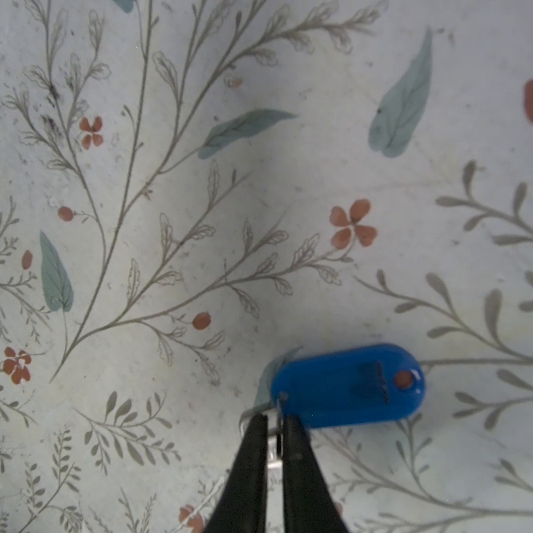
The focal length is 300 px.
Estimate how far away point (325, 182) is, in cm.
9.3
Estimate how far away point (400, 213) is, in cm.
8.8
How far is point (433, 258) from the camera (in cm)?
8.7
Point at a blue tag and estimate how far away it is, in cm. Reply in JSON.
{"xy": [360, 385], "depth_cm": 9.5}
